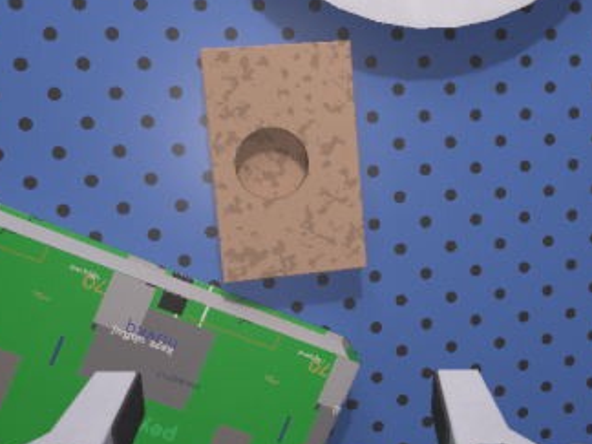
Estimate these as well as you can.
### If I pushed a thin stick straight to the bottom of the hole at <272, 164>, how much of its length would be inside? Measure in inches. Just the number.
0.4

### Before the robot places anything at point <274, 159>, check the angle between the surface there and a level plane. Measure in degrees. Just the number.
0

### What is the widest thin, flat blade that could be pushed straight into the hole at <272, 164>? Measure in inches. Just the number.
1.0

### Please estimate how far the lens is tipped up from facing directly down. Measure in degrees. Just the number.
9

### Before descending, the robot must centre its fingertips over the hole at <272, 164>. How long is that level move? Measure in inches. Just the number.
1.7

